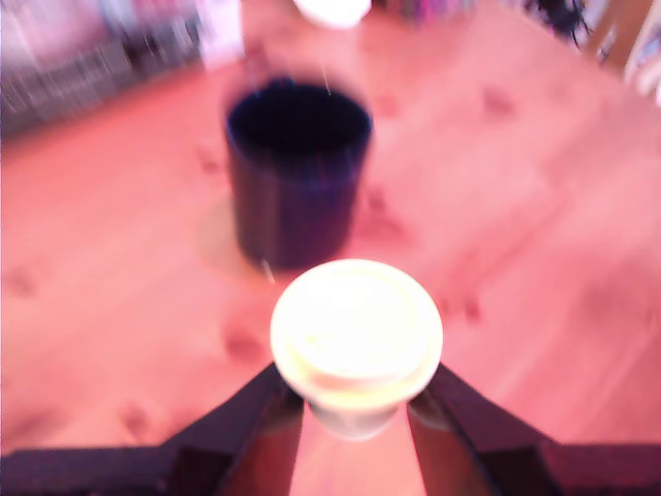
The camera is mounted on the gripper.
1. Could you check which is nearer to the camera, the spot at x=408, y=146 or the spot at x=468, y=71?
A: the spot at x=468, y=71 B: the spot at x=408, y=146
B
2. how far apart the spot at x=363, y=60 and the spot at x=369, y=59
0.7 cm.
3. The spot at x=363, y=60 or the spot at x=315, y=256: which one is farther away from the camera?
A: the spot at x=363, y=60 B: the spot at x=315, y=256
A
